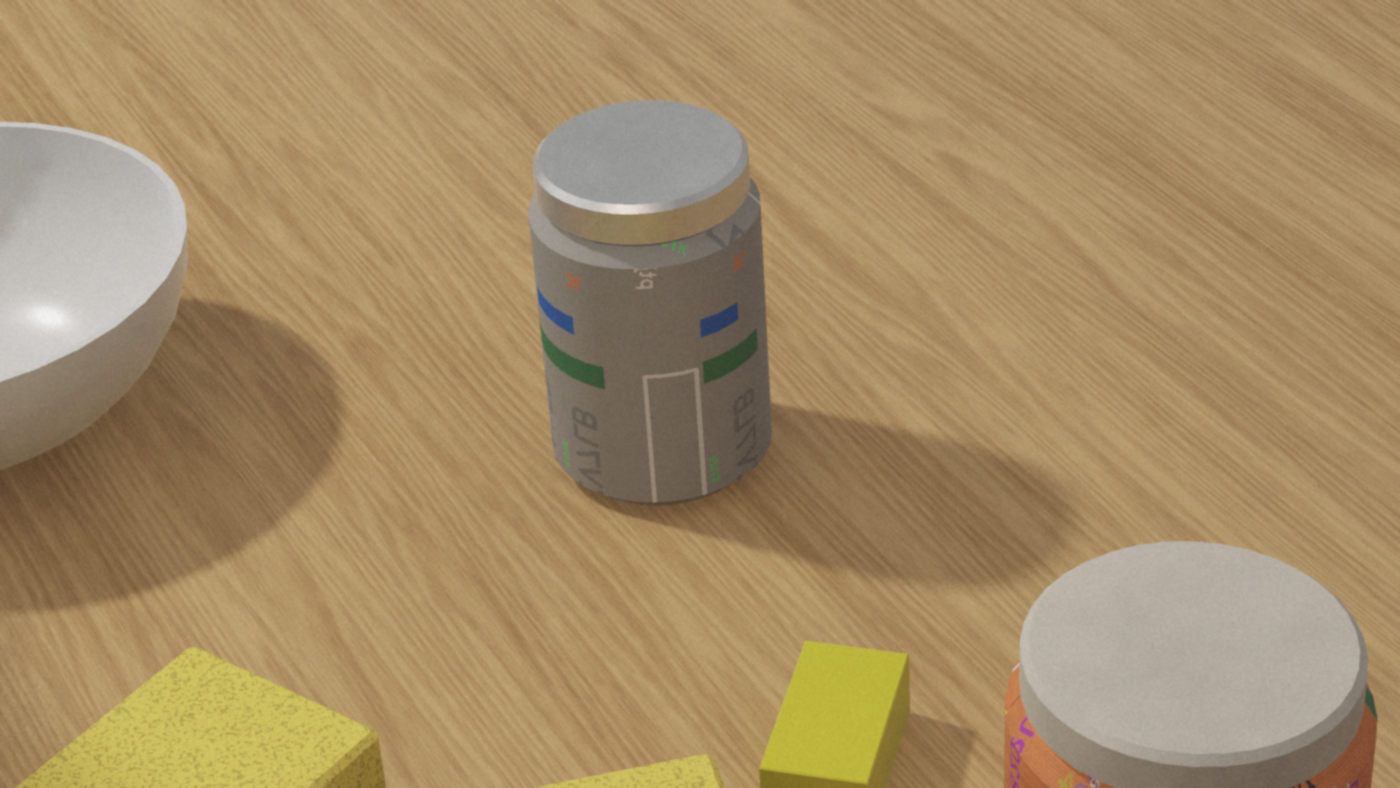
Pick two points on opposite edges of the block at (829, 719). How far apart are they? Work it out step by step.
Real size ≈ 3.8 cm
Edges: (779, 713), (903, 729)
Apparent size = √((903 - 779)² + (729 - 713)²) = 125 px
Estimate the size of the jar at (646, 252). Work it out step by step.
Real size ≈ 13.0 cm
Edges: (639, 101), (660, 504)
Apparent size = √((660 - 639)² + (504 - 101)²) = 404 px
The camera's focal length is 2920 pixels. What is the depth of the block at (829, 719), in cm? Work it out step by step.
Distance from the camera = focal length · real size / apparent size = 2920 · 3.8 / 125 = 88.8 cm
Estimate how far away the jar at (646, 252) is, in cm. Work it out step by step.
Distance from the camera = focal length · real size / apparent size = 2920 · 13.0 / 404 = 94.0 cm
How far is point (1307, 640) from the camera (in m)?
0.672
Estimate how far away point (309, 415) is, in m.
1.007
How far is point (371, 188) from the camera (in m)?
1.128
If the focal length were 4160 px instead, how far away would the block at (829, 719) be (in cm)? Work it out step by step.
Distance from the camera = focal length · real size / apparent size = 4160 · 3.8 / 125 = 126.5 cm
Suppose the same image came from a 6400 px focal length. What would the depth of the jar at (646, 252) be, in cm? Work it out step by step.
Distance from the camera = focal length · real size / apparent size = 6400 · 13.0 / 404 = 205.9 cm
